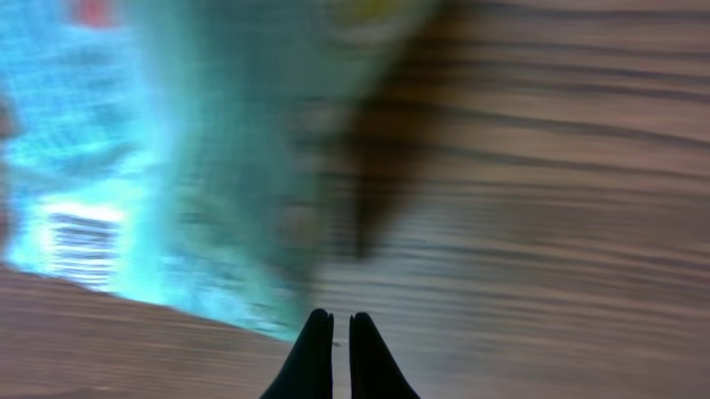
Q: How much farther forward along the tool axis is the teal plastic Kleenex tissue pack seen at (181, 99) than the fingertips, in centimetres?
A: 1.6 centimetres
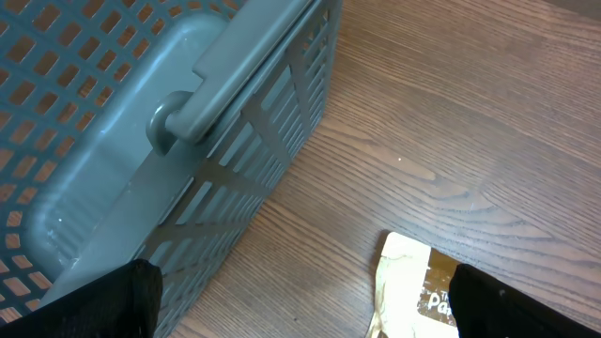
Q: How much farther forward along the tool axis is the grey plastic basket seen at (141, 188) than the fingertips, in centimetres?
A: 1.1 centimetres
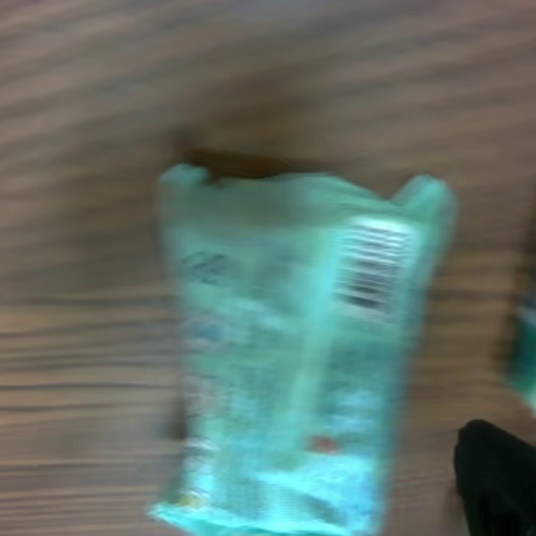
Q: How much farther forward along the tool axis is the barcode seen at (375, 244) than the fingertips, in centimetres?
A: 5.6 centimetres
